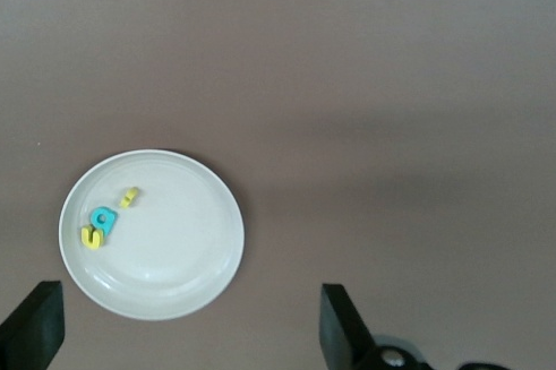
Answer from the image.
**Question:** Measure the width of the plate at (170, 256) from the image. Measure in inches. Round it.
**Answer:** roughly 8in

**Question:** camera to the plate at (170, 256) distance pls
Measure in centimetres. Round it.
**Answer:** Roughly 50cm from the viewpoint.

